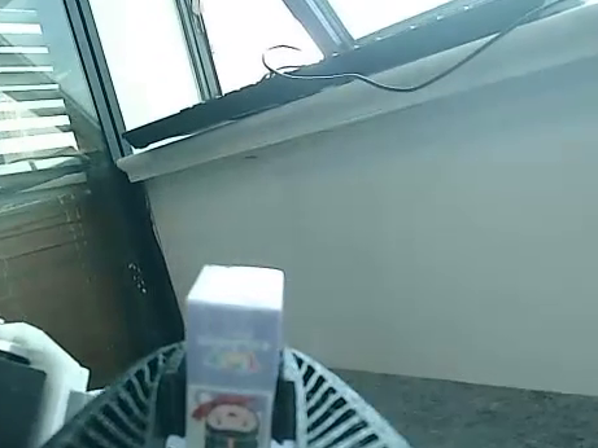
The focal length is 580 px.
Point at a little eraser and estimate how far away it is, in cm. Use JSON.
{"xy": [235, 313], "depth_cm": 10.8}
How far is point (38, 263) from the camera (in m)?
0.667
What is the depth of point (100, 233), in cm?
71.3
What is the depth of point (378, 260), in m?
0.523
